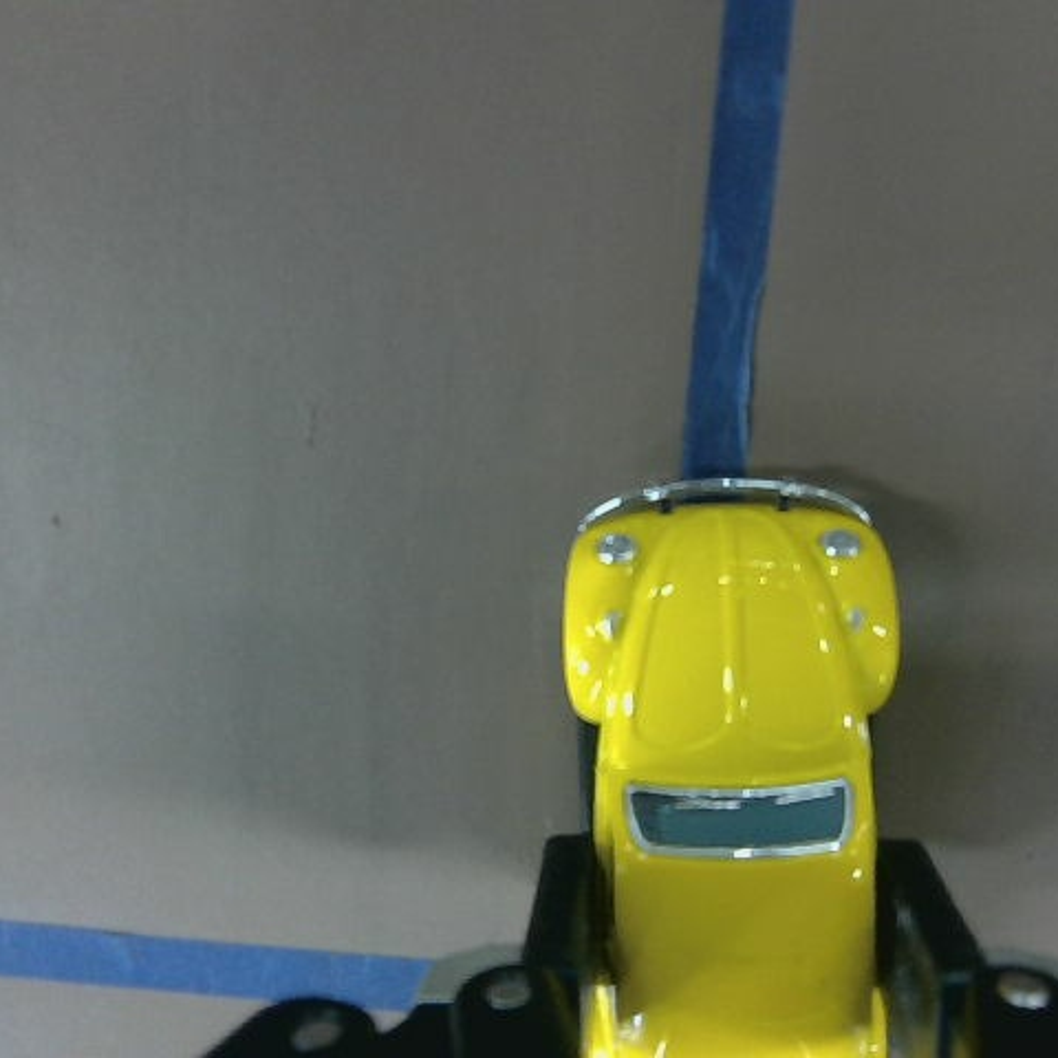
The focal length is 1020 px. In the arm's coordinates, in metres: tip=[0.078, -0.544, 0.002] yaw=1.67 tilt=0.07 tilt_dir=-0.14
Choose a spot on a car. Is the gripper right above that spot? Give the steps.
Car: at (732, 662)
Going straight down, the gripper lands at: (733, 898)
Error right in the image: about -0.001 m
Error up in the image: about 0.043 m
Image right, in the arm's axes = (cos(yaw), sin(yaw)) = (cos(1.67), sin(1.67)) = (-0.099, 0.995)
Image up, in the arm's axes = (-sin(yaw), cos(yaw)) = (-0.995, -0.099)
Move = error right * image right + error up * image up = -0.001 * (-0.099, 0.995) + 0.043 * (-0.995, -0.099) = (-0.043, -0.005) m
Goal = tip + move = (0.078, -0.544) + (-0.043, -0.005) = (0.035, -0.549) m
Distance to move = sqrt((-0.043)^2 + (-0.005)^2) = 0.043 m
Lined up (within 0.02 m)? 0.043 >= 0.02, so no
